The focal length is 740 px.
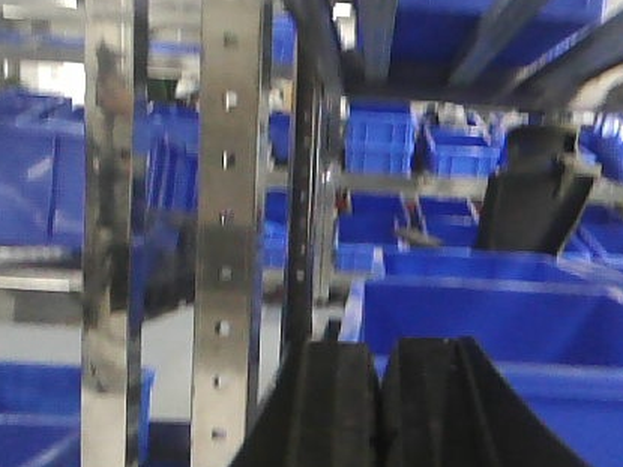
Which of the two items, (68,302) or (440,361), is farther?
(68,302)

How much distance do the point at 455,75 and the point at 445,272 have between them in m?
0.344

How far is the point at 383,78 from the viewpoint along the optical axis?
4.106 ft

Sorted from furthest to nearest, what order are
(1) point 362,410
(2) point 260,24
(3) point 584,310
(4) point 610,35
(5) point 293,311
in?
(5) point 293,311 > (3) point 584,310 > (4) point 610,35 > (2) point 260,24 > (1) point 362,410

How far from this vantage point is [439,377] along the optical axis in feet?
0.345

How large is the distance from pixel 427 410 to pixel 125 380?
1.893 ft

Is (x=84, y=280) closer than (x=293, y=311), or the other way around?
(x=84, y=280)

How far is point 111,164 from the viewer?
1.982 feet

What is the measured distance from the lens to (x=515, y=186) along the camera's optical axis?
224.7 centimetres

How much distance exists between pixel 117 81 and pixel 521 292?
599mm

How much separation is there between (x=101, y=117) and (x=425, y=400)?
1.768 feet

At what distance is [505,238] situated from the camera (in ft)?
7.489

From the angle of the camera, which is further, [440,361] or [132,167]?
[132,167]

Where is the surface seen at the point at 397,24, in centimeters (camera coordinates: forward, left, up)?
(89.1, -10.4, 25.5)

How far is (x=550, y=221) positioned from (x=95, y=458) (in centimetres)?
193.6

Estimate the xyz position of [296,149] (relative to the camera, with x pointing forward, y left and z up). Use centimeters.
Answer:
(124.3, 2.5, 14.0)

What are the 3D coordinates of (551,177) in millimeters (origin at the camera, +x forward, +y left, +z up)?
(2290, -758, 174)

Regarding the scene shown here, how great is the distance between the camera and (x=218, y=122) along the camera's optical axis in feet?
2.028

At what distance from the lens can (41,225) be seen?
41.43 inches

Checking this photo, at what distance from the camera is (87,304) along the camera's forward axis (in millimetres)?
630

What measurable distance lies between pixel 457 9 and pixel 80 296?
490 millimetres

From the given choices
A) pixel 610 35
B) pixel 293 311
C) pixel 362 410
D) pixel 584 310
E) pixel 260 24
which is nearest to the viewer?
pixel 362 410

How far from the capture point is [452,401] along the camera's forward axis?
98 mm
